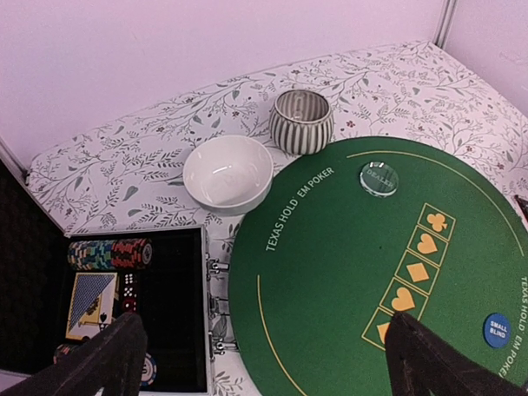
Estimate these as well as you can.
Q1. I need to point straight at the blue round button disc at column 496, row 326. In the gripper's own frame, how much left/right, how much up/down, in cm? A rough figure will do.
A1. right 30 centimetres, down 20 centimetres

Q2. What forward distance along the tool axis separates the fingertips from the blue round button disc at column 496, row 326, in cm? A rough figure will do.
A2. 11 centimetres

